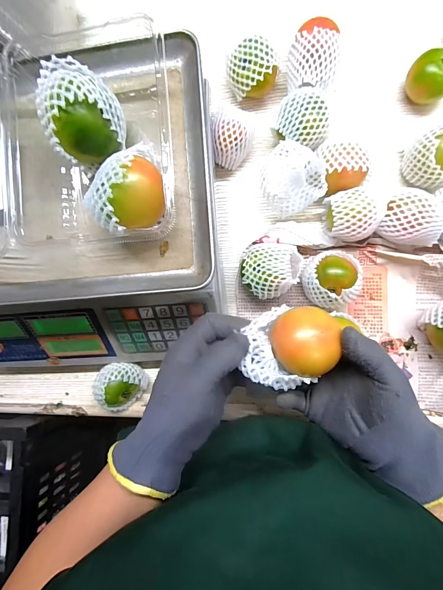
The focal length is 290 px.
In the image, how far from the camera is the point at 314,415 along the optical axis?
277 millimetres

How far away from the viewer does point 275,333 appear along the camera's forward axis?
0.826 ft

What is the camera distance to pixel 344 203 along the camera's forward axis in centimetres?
31.0

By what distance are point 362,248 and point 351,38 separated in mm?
327

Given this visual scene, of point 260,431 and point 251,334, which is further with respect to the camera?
point 260,431

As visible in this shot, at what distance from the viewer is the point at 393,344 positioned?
13.90 inches

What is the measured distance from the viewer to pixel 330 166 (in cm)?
31.8

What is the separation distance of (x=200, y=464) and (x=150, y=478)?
9.3 centimetres

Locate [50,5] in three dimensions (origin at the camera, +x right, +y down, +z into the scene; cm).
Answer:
(-19.2, -32.4, 32.8)

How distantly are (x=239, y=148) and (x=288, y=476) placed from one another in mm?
331

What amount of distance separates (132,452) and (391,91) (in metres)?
0.49

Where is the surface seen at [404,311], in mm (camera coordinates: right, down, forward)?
(221, 20, 353)

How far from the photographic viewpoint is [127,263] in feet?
0.91

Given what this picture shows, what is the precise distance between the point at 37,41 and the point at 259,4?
410 mm

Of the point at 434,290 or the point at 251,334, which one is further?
the point at 434,290

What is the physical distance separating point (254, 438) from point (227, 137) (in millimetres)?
327

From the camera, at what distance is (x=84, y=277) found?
28.0 cm

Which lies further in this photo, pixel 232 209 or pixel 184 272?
pixel 232 209

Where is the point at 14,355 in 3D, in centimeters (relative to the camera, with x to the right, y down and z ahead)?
(-26.4, 7.7, 37.4)

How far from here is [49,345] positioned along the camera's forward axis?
35.7 centimetres

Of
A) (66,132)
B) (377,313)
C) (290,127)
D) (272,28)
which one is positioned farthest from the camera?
(272,28)

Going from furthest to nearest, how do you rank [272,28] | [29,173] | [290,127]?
1. [272,28]
2. [290,127]
3. [29,173]

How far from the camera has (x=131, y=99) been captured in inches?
11.02
